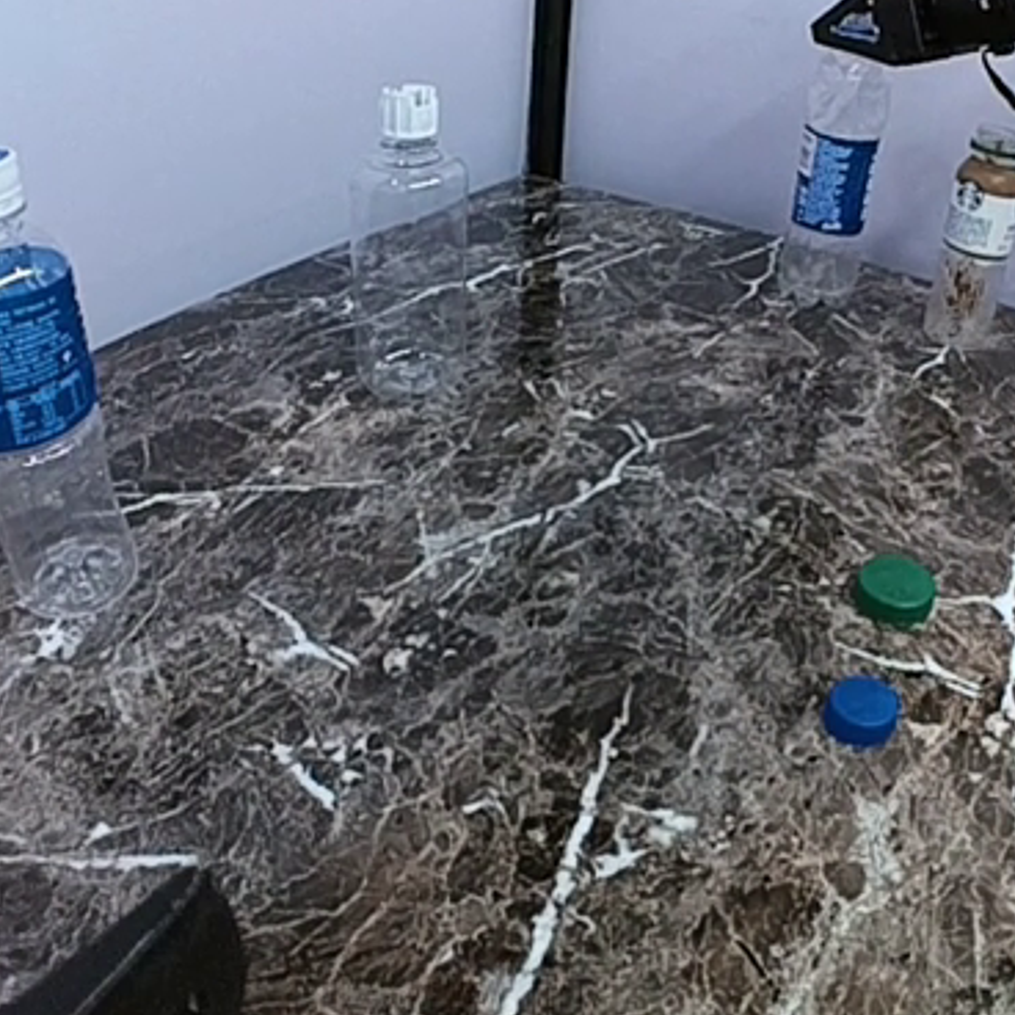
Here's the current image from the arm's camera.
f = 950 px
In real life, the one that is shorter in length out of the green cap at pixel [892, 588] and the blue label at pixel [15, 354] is the green cap.
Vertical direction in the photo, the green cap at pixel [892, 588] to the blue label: up.
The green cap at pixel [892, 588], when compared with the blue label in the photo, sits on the right.
